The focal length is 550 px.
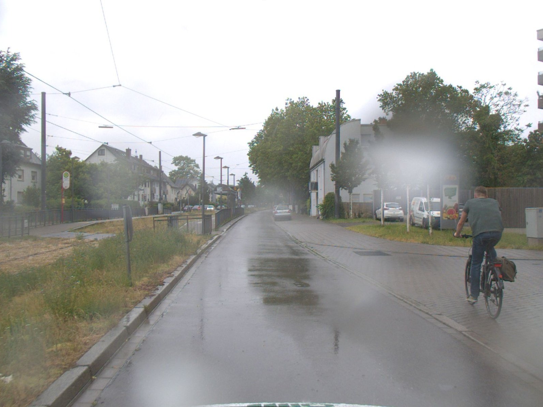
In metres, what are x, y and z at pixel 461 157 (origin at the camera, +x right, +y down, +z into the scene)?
(16.95, -3.87, 49.17)

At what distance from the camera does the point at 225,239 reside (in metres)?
23.3

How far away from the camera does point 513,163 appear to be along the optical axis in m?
46.6

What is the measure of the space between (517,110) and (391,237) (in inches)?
1293

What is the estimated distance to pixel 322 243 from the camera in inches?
862

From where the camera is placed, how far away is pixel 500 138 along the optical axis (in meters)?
49.8

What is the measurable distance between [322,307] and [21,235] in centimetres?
2203

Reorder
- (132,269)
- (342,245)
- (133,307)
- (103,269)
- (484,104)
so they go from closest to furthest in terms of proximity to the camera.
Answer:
(133,307)
(132,269)
(103,269)
(342,245)
(484,104)

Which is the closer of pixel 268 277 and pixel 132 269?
pixel 132 269

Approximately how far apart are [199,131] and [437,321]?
19.8 m

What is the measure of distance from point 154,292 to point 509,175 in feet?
146

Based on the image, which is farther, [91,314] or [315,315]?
[315,315]

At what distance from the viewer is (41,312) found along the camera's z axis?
23.2ft

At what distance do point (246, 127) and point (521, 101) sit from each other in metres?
24.1

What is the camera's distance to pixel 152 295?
27.3 ft

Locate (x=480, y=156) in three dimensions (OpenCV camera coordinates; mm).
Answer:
(19147, -4116, 50581)

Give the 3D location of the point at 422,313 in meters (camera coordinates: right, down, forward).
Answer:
(2.09, 1.46, 7.66)

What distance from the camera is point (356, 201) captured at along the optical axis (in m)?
49.9

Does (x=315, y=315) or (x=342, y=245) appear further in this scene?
(x=342, y=245)

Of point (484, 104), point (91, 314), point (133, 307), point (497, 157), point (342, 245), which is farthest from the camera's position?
point (484, 104)

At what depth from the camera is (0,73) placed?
3743 centimetres

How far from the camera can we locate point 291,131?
247ft

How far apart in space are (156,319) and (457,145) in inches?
1739
